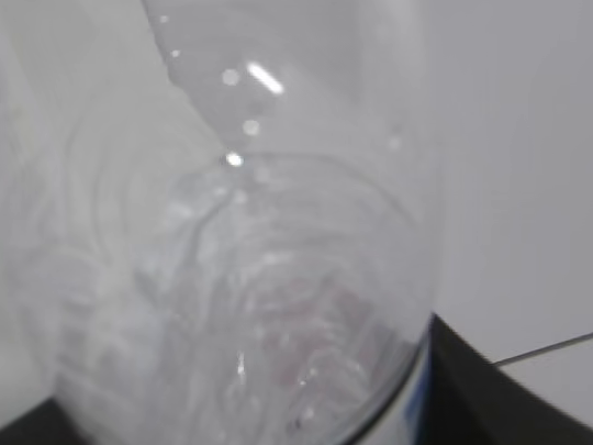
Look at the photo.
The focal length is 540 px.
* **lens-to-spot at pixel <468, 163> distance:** 34.8 cm.
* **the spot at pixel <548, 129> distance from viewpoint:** 33.0 cm.
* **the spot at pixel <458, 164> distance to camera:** 35.0 cm.
